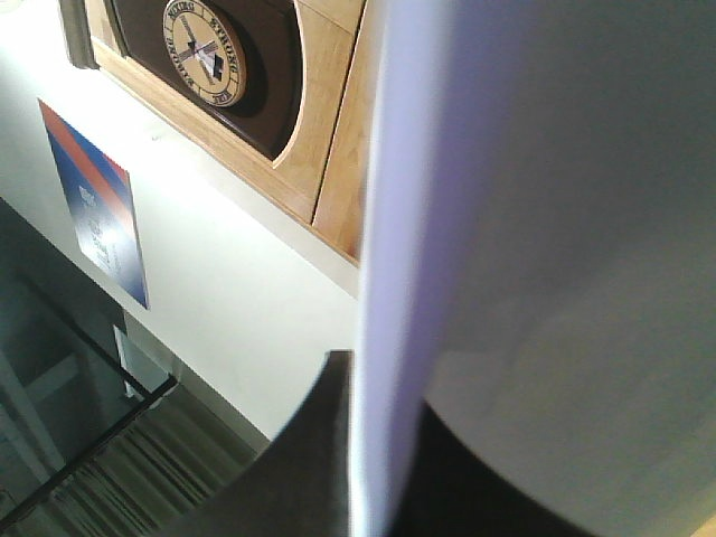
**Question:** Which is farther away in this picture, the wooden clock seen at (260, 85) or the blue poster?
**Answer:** The blue poster

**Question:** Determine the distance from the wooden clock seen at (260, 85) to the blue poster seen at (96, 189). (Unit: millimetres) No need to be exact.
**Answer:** 749 millimeters

